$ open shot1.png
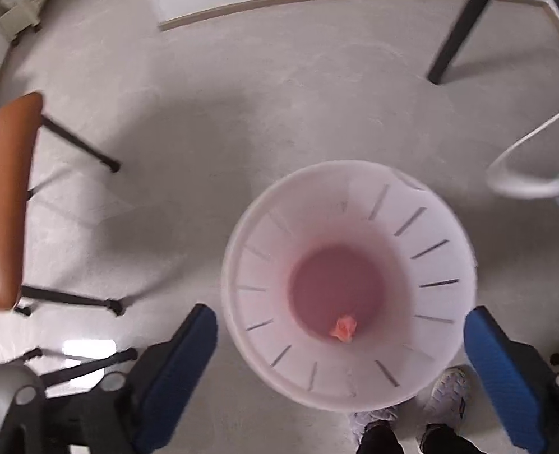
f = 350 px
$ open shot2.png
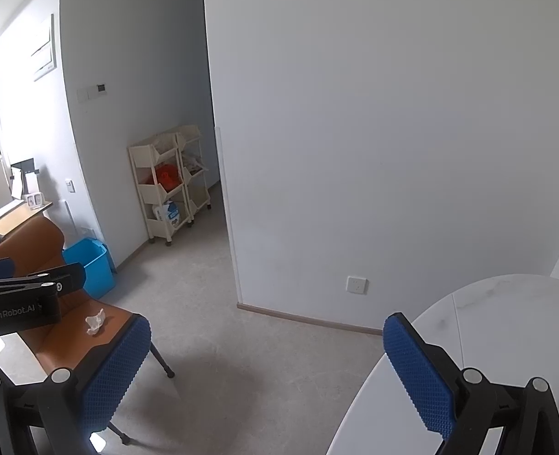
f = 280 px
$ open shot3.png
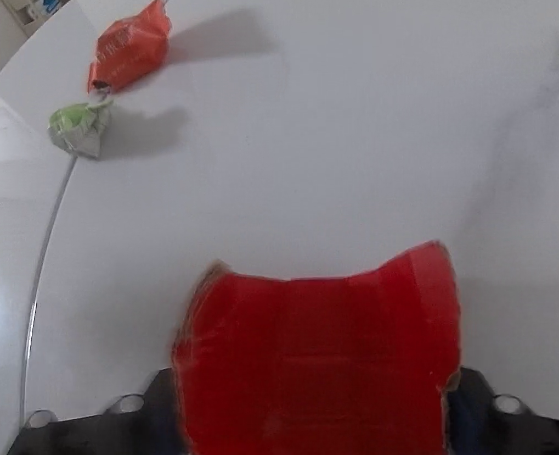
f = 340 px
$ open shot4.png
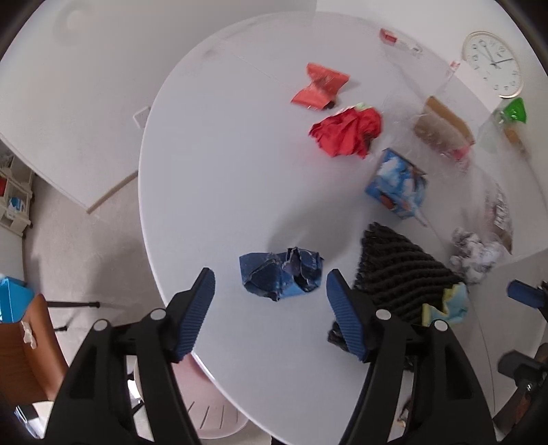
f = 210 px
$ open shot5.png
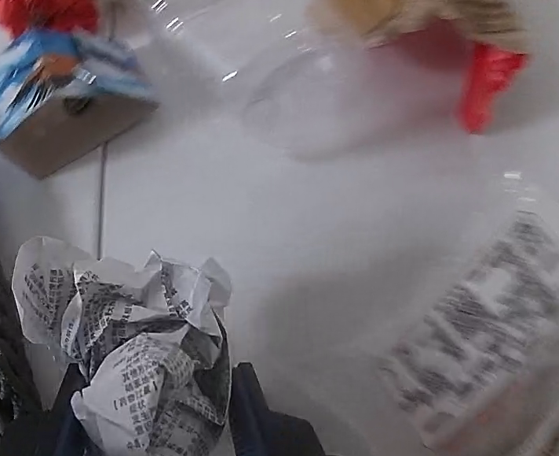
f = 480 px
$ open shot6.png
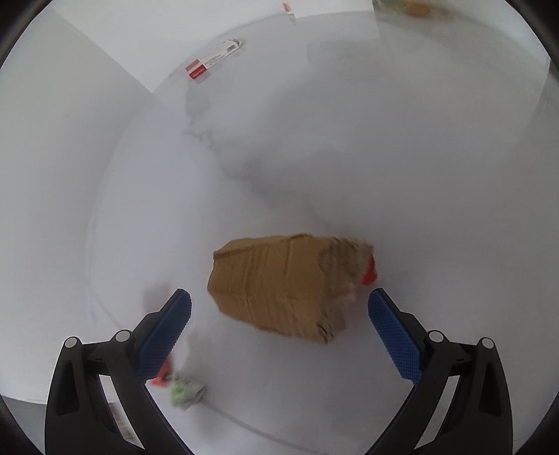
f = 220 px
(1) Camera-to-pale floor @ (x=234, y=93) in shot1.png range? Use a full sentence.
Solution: The camera's distance to the pale floor @ (x=234, y=93) in shot1.png comes out to 100 cm.
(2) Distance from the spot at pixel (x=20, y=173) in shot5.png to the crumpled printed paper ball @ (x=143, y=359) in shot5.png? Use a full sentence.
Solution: The distance separating the crumpled printed paper ball @ (x=143, y=359) in shot5.png and the spot at pixel (x=20, y=173) in shot5.png is roughly 14 cm.
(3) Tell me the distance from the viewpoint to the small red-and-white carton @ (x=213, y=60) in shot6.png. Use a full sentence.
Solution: Relative to the camera, the small red-and-white carton @ (x=213, y=60) in shot6.png sits at a depth of 36 cm.
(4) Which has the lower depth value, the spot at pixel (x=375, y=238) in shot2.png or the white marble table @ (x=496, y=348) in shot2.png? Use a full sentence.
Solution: Weighing the spot at pixel (x=375, y=238) in shot2.png against the white marble table @ (x=496, y=348) in shot2.png for camera distance, the nearer is the white marble table @ (x=496, y=348) in shot2.png.
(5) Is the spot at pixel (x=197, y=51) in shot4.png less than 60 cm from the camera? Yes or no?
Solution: Yes.
